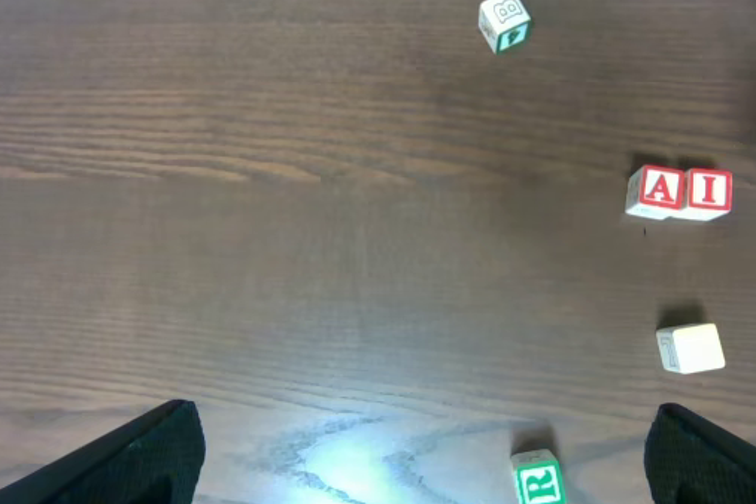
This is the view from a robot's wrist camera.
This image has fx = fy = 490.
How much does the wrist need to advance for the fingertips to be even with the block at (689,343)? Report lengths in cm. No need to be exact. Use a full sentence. The approach depth from the fingertips to the block at (689,343) is about 20 cm.
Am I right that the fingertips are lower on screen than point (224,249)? Yes.
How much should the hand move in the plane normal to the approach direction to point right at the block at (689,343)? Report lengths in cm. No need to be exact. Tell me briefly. Move 18 cm to the right and 13 cm down.
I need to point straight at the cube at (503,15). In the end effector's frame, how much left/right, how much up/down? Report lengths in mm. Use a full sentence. It's 64 mm to the right and 74 mm up in the gripper's frame.
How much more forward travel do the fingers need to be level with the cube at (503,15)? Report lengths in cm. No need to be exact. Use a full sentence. Along where the gripper points, the separation between its tips and the cube at (503,15) is 34 cm.
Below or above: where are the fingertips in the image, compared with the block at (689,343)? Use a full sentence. The fingertips appear below the block at (689,343) in the image.
